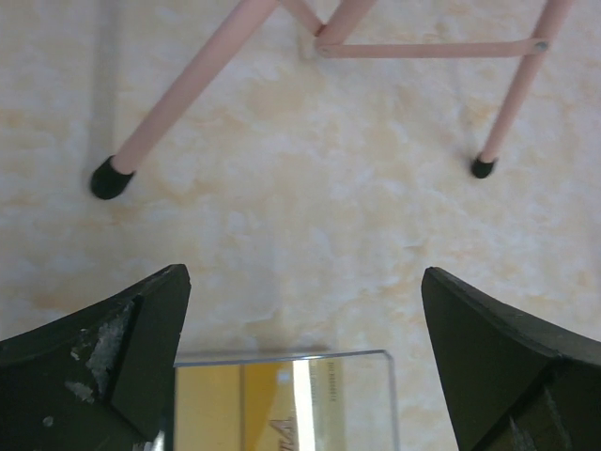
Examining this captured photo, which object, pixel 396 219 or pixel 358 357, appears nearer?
pixel 358 357

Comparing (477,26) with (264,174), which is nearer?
(264,174)

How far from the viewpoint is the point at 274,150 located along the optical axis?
1.011 ft

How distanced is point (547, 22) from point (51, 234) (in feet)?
1.058

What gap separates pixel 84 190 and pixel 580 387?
10.17 inches

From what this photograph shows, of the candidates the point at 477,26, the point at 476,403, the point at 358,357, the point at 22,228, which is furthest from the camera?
the point at 477,26

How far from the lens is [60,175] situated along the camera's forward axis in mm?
242

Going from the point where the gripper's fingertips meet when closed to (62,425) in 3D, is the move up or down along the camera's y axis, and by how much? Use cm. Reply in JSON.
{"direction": "down", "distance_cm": 1.7}

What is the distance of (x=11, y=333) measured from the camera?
0.702 feet

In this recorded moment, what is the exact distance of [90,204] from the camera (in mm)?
245

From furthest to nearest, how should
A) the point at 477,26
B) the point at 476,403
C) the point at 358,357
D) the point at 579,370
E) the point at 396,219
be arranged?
the point at 477,26
the point at 396,219
the point at 358,357
the point at 476,403
the point at 579,370

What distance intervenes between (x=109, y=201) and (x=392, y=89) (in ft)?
0.867

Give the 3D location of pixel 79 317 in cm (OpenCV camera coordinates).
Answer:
(-5.2, 2.1, 9.4)

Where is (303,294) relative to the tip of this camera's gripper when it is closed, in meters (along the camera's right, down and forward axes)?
(0.002, 0.030, 0.139)

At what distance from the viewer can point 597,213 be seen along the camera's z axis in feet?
1.530

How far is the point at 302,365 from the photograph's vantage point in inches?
10.64

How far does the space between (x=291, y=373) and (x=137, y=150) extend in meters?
0.165

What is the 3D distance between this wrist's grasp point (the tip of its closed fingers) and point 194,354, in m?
0.134

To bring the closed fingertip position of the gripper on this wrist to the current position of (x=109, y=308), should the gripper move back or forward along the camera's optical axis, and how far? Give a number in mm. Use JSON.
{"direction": "back", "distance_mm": 50}

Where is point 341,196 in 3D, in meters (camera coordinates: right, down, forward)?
(0.032, -0.023, 0.323)

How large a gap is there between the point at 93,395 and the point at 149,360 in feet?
0.094

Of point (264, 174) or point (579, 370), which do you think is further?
point (264, 174)

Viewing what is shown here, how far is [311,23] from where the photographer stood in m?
0.291

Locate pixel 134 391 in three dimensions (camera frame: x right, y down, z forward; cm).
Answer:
(-4.3, 4.3, 10.4)

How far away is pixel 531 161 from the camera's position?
43.8 centimetres

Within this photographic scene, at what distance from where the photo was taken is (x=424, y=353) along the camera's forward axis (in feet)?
1.045

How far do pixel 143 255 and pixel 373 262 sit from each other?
170 millimetres
